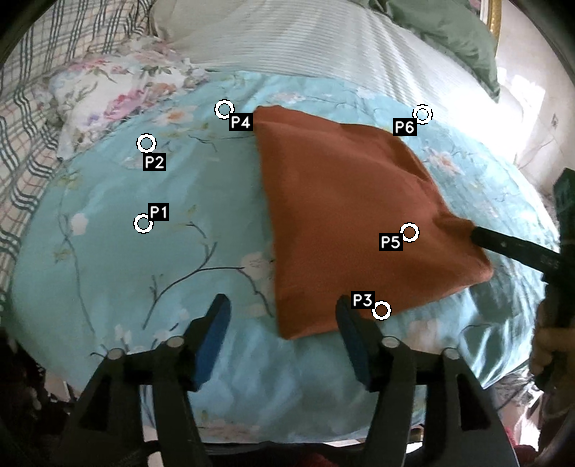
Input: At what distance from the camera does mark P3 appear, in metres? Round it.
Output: approx. 0.15 m
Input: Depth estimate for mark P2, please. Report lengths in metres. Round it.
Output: approx. 0.29 m
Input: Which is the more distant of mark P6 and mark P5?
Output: mark P6
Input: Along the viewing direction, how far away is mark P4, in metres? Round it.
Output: approx. 0.37 m
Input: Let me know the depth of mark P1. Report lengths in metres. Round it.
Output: approx. 0.19 m
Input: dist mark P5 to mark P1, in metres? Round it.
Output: approx. 0.26 m
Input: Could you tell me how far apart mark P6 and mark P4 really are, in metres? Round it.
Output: approx. 0.59 m
